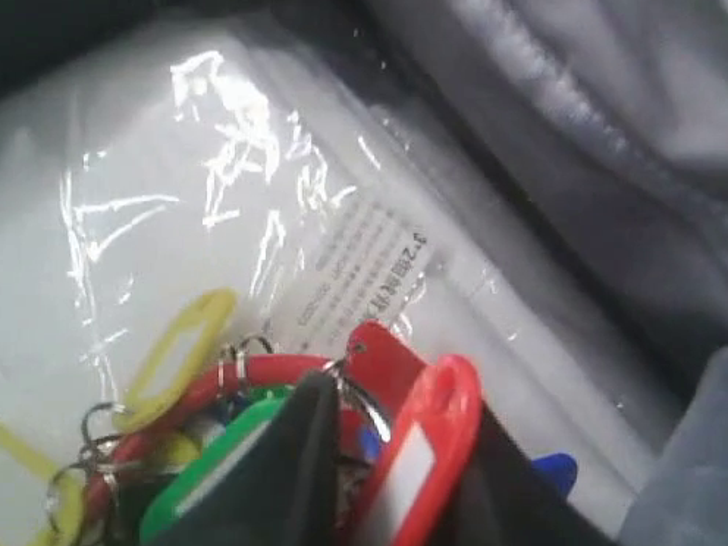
Could you tell me how far apart pixel 461,486 and pixel 460,515 really are?

0.4 centimeters

Estimate, in the real 3D scene, the distance from pixel 323,404 to pixel 254,527.

2.7 centimeters

What's the range from the camera to pixel 323,404?
A: 4.6 centimeters
B: 14.5 centimeters
C: 9.9 centimeters
D: 6.7 centimeters

C: 9.9 centimeters

depth of pixel 461,486
A: 13.3 centimeters
B: 8.5 centimeters
C: 20.8 centimeters

B: 8.5 centimeters

So how far away from us is pixel 248,476 in this picture?
A: 4.3 centimeters
B: 8.0 centimeters

B: 8.0 centimeters

I want to know how far pixel 485,536 is from pixel 441,380.
A: 1.2 centimeters
B: 2.5 centimeters
C: 5.2 centimeters
D: 0.6 centimeters

B: 2.5 centimeters

How far off is pixel 460,515 from whoever took this picture?
A: 11.9 centimeters
B: 8.2 centimeters

B: 8.2 centimeters

